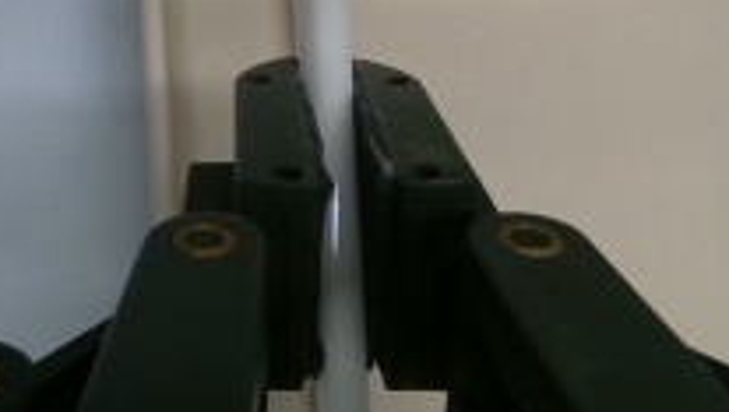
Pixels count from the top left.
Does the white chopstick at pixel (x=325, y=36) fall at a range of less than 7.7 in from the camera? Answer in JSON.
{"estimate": true}

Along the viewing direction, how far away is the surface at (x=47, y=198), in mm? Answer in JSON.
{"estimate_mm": 111}

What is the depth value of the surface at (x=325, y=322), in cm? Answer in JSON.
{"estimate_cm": 9.6}

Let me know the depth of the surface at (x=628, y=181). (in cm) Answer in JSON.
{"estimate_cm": 15.1}

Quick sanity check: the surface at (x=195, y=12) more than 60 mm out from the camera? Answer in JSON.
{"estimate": true}

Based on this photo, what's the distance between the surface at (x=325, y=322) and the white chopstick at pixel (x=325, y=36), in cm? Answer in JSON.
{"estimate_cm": 3.9}

